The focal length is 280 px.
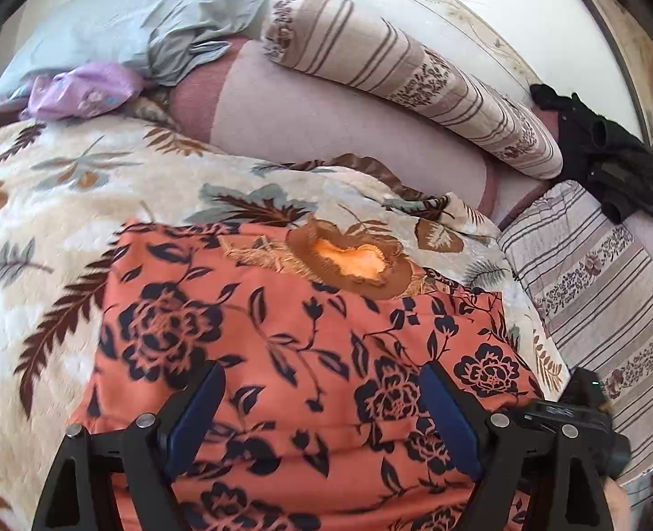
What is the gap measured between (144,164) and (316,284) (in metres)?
0.285

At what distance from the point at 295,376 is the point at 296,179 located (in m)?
0.321

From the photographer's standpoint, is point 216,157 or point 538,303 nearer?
point 216,157

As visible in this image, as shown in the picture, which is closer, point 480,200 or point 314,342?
point 314,342

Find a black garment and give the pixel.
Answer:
(605, 159)

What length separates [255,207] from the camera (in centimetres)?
32.3

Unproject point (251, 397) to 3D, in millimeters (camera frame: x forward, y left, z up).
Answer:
(148, 45, -78)

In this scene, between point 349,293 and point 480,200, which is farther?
point 480,200

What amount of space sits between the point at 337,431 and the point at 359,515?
0.060 m

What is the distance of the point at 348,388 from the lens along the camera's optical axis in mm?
179

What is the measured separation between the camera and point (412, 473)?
16.3cm

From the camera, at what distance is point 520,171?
1.907 feet

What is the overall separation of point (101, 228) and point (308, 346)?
224 mm

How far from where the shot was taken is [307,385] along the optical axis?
0.169m

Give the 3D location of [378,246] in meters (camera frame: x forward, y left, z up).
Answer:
(0.342, -0.064, 0.025)

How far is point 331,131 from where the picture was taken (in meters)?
0.455

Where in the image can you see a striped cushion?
(592, 285)

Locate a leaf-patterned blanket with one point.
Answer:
(51, 204)

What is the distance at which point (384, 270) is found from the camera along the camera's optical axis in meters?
0.316

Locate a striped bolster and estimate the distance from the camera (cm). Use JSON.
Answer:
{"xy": [412, 82], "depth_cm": 36.8}

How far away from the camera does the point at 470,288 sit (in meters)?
0.369
